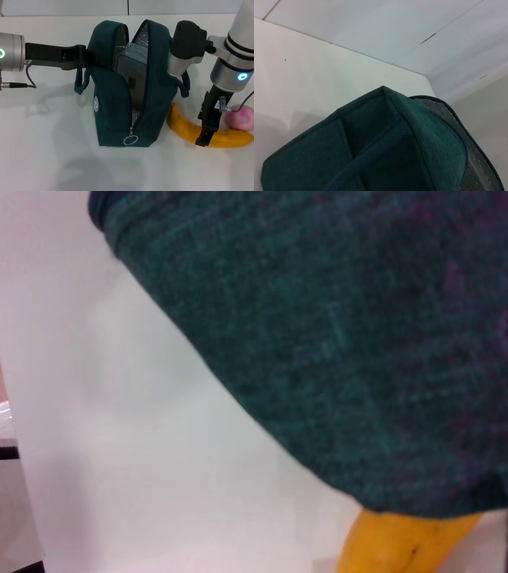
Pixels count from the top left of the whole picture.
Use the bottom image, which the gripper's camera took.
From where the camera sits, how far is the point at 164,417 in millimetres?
254

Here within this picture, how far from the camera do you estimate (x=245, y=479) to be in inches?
9.60

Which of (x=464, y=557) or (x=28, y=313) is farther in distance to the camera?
(x=28, y=313)

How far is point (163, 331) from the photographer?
0.26 m

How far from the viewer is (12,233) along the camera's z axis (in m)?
0.28

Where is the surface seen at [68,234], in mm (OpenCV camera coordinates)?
(-107, -84, 272)

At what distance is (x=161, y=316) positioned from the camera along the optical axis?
0.26m

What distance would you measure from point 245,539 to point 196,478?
0.04m

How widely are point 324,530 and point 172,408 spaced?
0.324 ft

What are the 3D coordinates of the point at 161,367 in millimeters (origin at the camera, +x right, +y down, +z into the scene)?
(-53, -9, 256)

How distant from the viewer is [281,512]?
24.0 cm

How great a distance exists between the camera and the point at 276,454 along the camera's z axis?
0.24 metres

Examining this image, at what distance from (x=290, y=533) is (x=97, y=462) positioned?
107 mm

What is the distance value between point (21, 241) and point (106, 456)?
0.13m

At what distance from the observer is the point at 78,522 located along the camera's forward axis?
0.835ft
